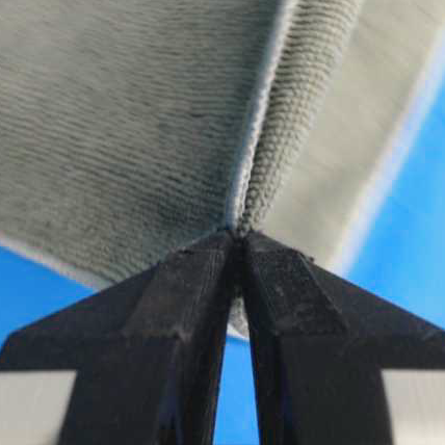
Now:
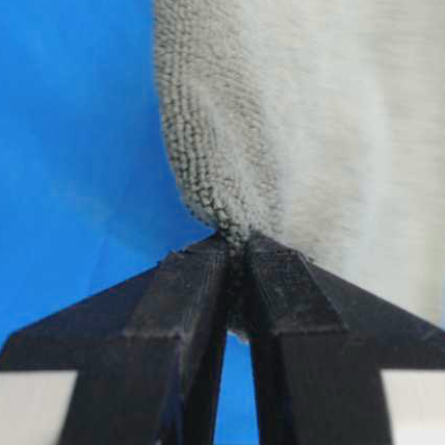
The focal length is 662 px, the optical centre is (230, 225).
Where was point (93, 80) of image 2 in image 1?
out of view
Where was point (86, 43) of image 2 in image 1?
out of view
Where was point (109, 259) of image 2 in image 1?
out of view
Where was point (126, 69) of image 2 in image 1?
out of view
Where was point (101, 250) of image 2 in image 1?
out of view
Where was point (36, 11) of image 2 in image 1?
out of view
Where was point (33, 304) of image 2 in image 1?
out of view
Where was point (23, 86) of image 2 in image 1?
out of view
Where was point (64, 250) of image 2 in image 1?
out of view
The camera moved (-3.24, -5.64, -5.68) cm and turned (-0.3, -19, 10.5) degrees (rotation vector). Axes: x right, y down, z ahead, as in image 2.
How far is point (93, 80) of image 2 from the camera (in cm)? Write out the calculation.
Same point in image 1: out of view, so can't triangulate
Estimated depth ≈ 38.5 cm
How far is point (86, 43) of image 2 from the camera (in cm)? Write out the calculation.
Same point in image 1: out of view, so can't triangulate
Estimated depth ≈ 38.8 cm
